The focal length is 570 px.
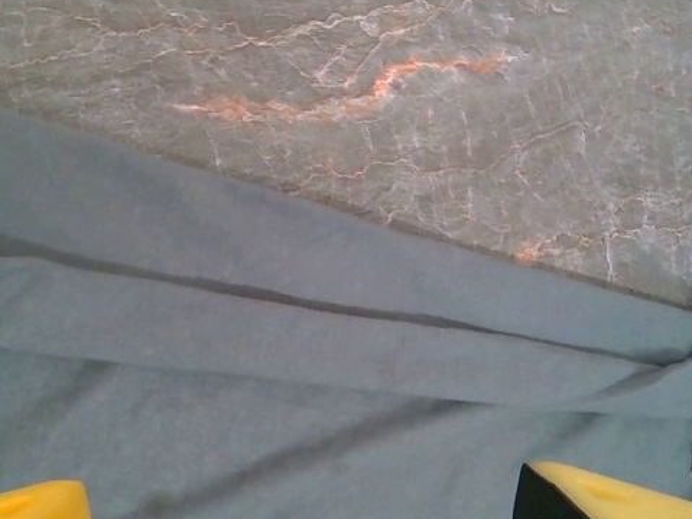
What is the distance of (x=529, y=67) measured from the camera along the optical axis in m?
0.313

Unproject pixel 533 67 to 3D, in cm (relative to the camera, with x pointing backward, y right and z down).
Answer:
(-31.5, 9.9, -10.2)

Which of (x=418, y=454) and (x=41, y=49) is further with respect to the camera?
(x=418, y=454)

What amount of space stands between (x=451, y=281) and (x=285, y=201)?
0.091m

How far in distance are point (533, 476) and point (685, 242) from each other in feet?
1.066

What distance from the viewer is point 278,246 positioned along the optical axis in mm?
238

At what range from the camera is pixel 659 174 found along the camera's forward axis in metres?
0.354

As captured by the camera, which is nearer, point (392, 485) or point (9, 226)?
point (9, 226)

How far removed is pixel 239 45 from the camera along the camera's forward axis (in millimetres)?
238

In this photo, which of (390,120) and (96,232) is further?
(390,120)

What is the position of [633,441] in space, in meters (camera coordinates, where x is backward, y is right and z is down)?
(-0.324, 0.158, 0.101)

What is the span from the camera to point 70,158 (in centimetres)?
20.3

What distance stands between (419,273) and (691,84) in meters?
0.237

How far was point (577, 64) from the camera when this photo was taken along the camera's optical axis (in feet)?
1.084

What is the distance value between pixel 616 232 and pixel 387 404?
0.173 m

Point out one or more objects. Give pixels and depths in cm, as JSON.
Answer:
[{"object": "t-shirt", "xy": [273, 370], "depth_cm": 23.1}]

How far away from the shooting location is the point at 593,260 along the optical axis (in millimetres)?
322

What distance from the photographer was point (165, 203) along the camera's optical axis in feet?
0.714
